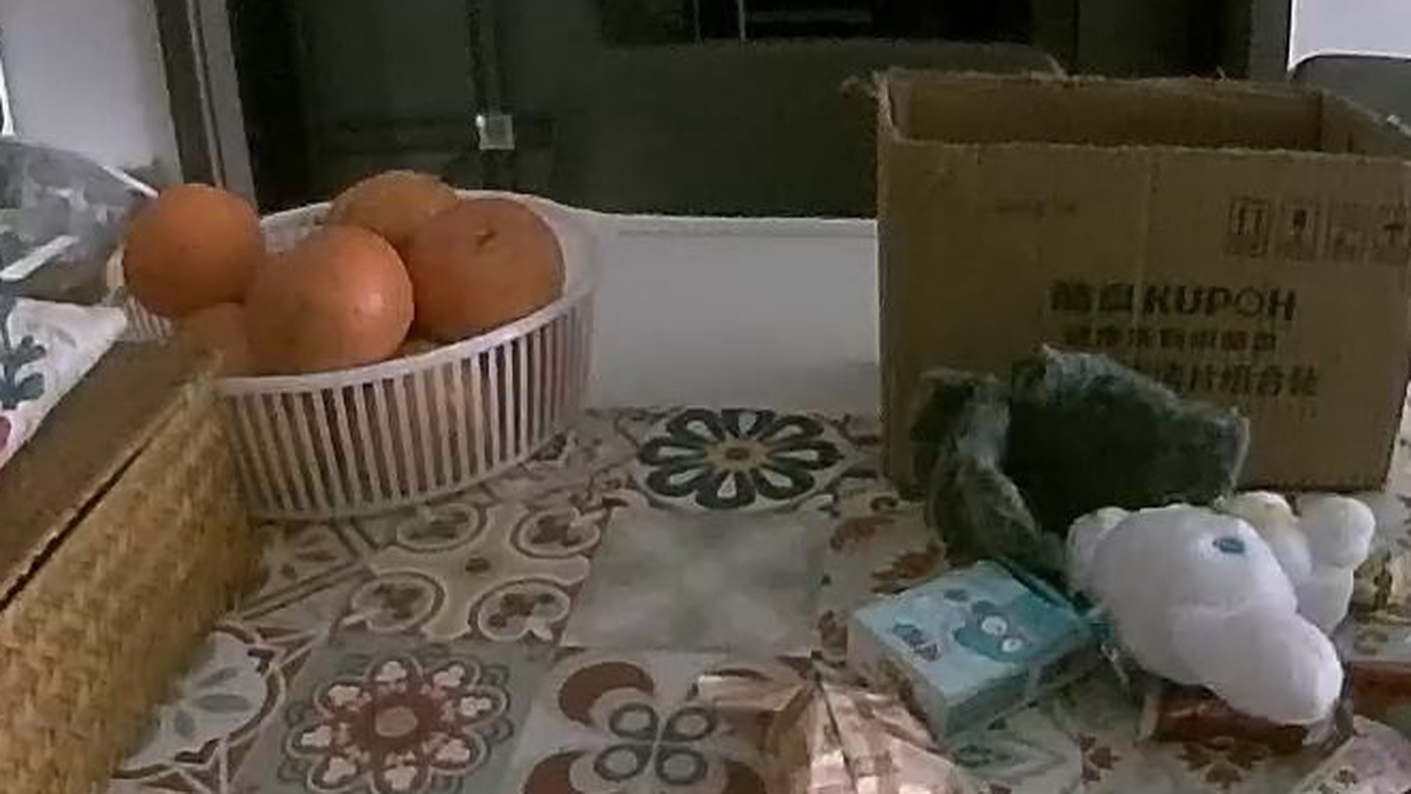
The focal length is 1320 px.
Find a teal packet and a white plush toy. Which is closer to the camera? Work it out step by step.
Teal packet: pixel (976, 645), depth ≈ 42.7 cm
White plush toy: pixel (1222, 592), depth ≈ 38.3 cm
Compare the depths: 38.3 < 42.7
Closer: white plush toy
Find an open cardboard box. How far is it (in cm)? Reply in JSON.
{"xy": [1158, 272], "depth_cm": 51.0}
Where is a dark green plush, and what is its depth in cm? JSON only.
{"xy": [1072, 442], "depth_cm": 49.5}
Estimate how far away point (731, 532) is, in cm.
55.2
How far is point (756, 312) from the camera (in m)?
0.760
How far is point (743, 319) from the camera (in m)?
0.753
